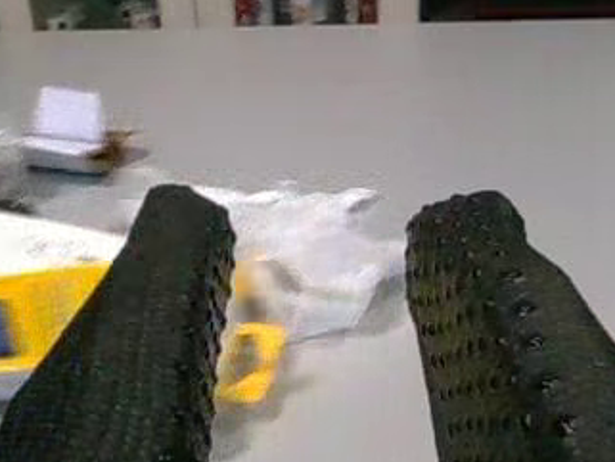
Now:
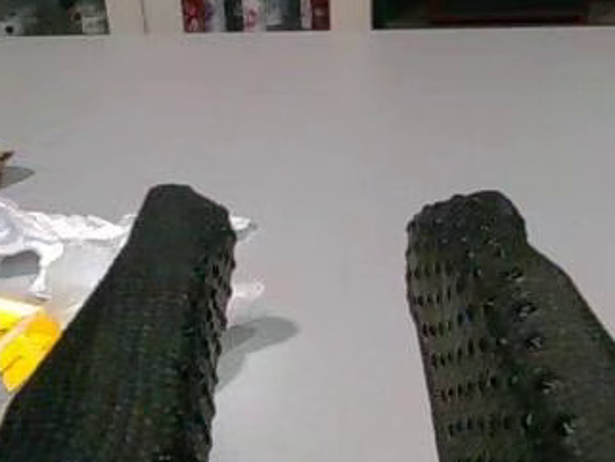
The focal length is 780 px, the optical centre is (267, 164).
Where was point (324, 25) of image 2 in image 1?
[371, 20]
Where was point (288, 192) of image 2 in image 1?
[401, 167]
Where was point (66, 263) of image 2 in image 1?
[251, 219]
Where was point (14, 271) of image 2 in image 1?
hidden
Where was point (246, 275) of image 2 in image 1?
[386, 237]
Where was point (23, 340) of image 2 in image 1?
hidden
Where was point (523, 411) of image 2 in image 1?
on the gripper
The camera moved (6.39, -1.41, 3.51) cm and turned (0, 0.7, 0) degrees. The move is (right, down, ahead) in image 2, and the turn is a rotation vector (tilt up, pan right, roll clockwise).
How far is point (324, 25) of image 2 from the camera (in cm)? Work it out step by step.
Match in image 1: (371, 20)
Lens distortion: small
Corrected for the turn = (371, 20) rotated by (0, -0.7, 0) degrees = (361, 20)
Shift in x = 361 − 324 = 37 px
Pixels from centre = 361 − 267 = 94 px
Depth = (focal length × move right − pixels from centre × move ahead) / shift = (780 × 6.39 − 94 × 3.51) / 37 = (4984.2 − 329.94) / 37 = 4654.26 / 37 = 125.8 cm
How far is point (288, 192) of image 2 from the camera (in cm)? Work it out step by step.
Match in image 1: (401, 167)
Lens distortion: small
Corrected for the turn = (401, 167) rotated by (0, -0.7, 0) degrees = (391, 167)
Shift in x = 391 − 288 = 103 px
Pixels from centre = 391 − 267 = 124 px
Depth = (focal length × move right − pixels from centre × move ahead) / shift = (780 × 6.39 − 124 × 3.51) / 103 = (4984.2 − 435.24) / 103 = 4548.96 / 103 = 44.2 cm
